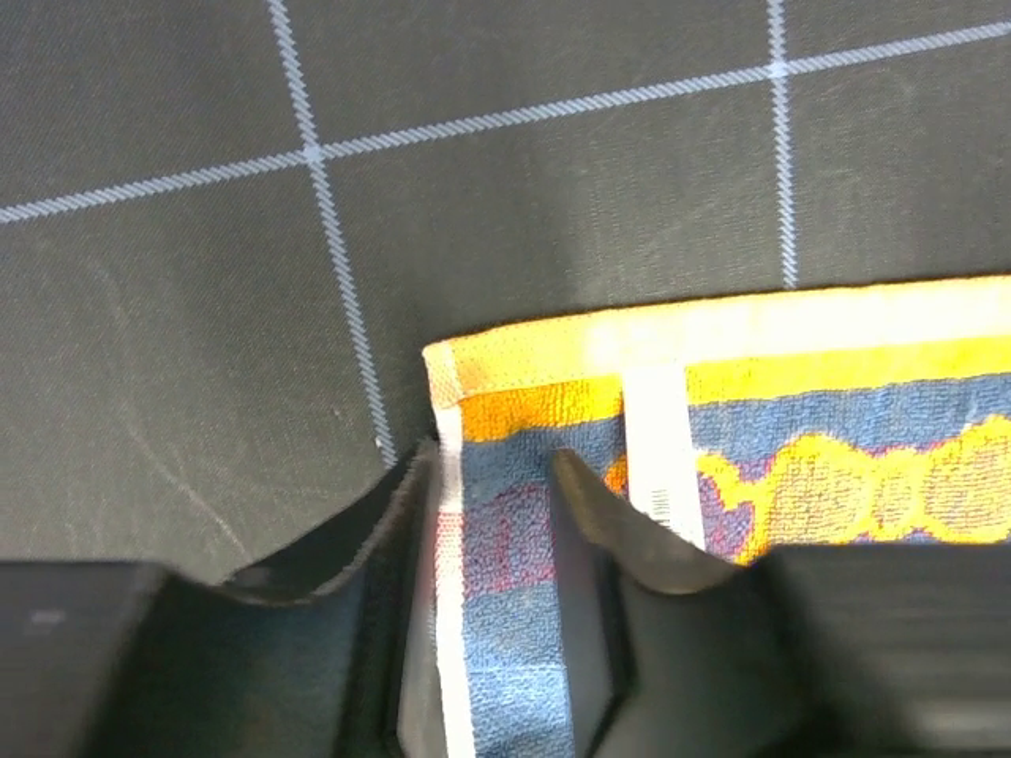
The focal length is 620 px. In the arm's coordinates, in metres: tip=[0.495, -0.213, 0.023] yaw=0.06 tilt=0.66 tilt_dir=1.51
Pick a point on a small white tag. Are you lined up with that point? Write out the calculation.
Small white tag: pixel (657, 427)
Spot straight below the gripper: (491, 453)
Offset right in the picture ≈ 0.040 m
Offset up in the picture ≈ 0.007 m
Picture right, in the arm's axes = (cos(yaw), sin(yaw)) = (cos(0.06), sin(0.06)) = (0.998, 0.060)
Picture up, in the arm's axes = (-sin(yaw), cos(yaw)) = (-0.060, 0.998)
Move = offset right × picture right + offset up × picture up = 0.040 × (0.998, 0.060) + 0.007 × (-0.060, 0.998) = (0.040, 0.009) m
Target = tip + move = (0.495, -0.213) + (0.040, 0.009) = (0.535, -0.204) m
Length of the move = √(0.040² + 0.009²) = 0.041 m
Lined up (within 0.02 m)? 0.041 ≥ 0.02, so no
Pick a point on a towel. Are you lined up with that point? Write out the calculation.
Towel: pixel (847, 414)
Spot straight below the gripper: (491, 453)
Offset right in the picture ≈ 0.092 m
Offset up in the picture ≈ 0.009 m
Picture right, in the arm's axes = (cos(yaw), sin(yaw)) = (cos(0.06), sin(0.06)) = (0.998, 0.060)
Picture up, in the arm's axes = (-sin(yaw), cos(yaw)) = (-0.060, 0.998)
Move = offset right × picture right + offset up × picture up = 0.092 × (0.998, 0.060) + 0.009 × (-0.060, 0.998) = (0.091, 0.015) m
Target = tip + move = (0.495, -0.213) + (0.091, 0.015) = (0.586, -0.198) m
Length of the move = √(0.091² + 0.015²) = 0.092 m
Lined up (within 0.02 m)? 0.092 ≥ 0.02, so no
